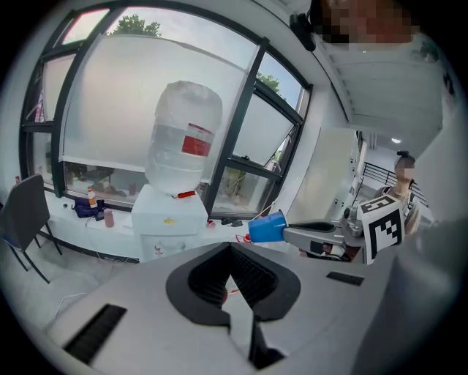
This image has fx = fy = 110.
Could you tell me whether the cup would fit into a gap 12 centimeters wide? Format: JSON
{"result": true}
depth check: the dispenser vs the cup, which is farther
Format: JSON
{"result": "dispenser"}
